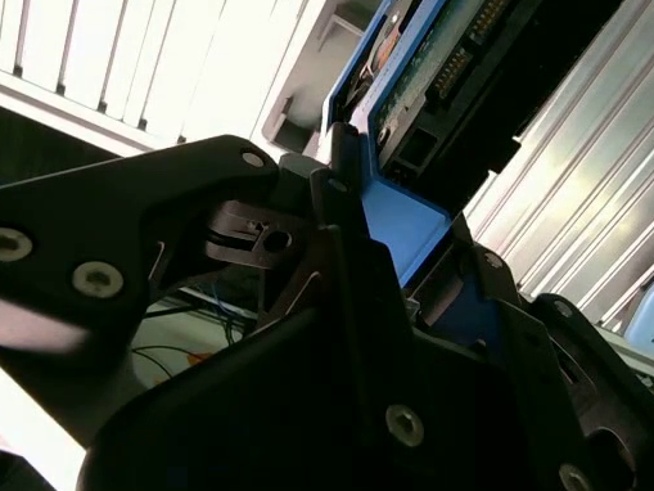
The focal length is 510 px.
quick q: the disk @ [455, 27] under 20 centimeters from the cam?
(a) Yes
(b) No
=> (a)
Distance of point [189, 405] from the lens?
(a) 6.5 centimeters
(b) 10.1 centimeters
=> (a)
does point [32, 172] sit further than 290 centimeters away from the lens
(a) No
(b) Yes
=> (a)
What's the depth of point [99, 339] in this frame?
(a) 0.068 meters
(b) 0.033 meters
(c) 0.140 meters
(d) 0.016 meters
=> (a)
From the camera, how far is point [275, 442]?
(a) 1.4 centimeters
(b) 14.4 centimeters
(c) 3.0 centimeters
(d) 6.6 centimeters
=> (d)
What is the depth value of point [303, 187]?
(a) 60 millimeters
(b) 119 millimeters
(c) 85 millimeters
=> (b)
